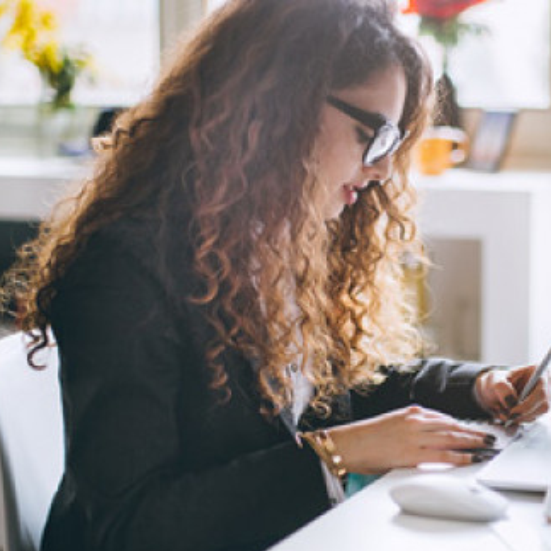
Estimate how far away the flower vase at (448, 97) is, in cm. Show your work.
Edge pixels: (444, 72), (440, 126)
True size ≈ 12.4 cm
Size in the image = √((444 − 440)² + (126 − 72)²) = 54 px
Focal length ≈ 1210 px
Distance = focal length × true size / size in the image = 1210 × 12.4 / 54 = 277.9 cm
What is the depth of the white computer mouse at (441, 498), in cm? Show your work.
Edge pixels: (389, 491), (506, 504)
True size ≈ 10.2 cm
Size in the image = √((506 − 389)² + (504 − 491)²) = 118 px
Distance = focal length × true size / size in the image = 1210 × 10.2 / 118 = 104.6 cm
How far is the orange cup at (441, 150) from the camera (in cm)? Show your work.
Edge pixels: (417, 150), (466, 150)
True size ≈ 10.7 cm
Size in the image = 466 − 417 = 49 px
Distance = focal length × true size / size in the image = 1210 × 10.7 / 49 = 264.2 cm
